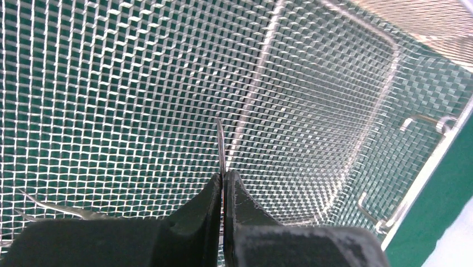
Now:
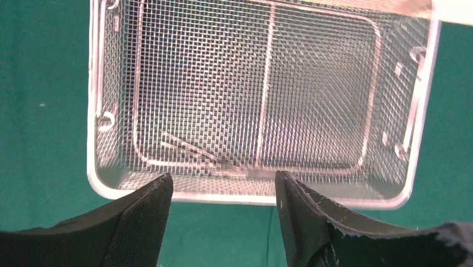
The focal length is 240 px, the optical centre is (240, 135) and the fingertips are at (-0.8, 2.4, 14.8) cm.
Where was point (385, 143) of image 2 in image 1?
[362, 206]
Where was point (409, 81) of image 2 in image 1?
[415, 146]
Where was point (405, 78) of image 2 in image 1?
[411, 139]
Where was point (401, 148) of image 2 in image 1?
[383, 226]
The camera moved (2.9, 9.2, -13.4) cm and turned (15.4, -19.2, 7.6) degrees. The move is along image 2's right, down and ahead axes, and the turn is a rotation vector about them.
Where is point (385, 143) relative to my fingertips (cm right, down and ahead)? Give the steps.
Match in image 1: (362, 206)
Lens distortion: small
Corrected for the turn = (362, 206) rotated by (-15.4, 19.2, -7.6) degrees = (542, 290)
Parallax in x = 542 − 385 = 157 px
Pixels from centre = 542 − 240 = 302 px
Depth = (focal length × move right − pixels from centre × move ahead) ÷ parallax = (240 × 2.9 − 302 × (-13.4)) ÷ 157 = (696 − (-4046.8)) ÷ 157 = 4742.8 ÷ 157 = 30.2 cm
Right of the camera ≈ 18.4 cm
Down from the camera ≈ 1.0 cm
Offset = (right, down, depth) − fingertips = (18.4, 1.0, 30.2) − (-0.8, 2.4, 14.8) = (19.2, -1.4, 15.4) cm
Between the fingers? no
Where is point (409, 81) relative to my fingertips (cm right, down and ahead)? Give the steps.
Match in image 1: (415, 146)
Lens distortion: small
Corrected for the turn = (415, 146) rotated by (-15.4, 19.2, -7.6) degrees = (607, 191)
Parallax in x = 607 − 409 = 198 px
Pixels from centre = 607 − 240 = 367 px
Depth = (focal length × move right − pixels from centre × move ahead) ÷ parallax = (240 × 2.9 − 367 × (-13.4)) ÷ 198 = (696 − (-4917.8)) ÷ 198 = 5613.8 ÷ 198 = 28.4 cm
Right of the camera ≈ 20.2 cm
Down from the camera ≈ -6.5 cm
Offset = (right, down, depth) − fingertips = (20.2, -6.5, 28.4) − (-0.8, 2.4, 14.8) = (21.0, -8.9, 13.6) cm
Between the fingers? no
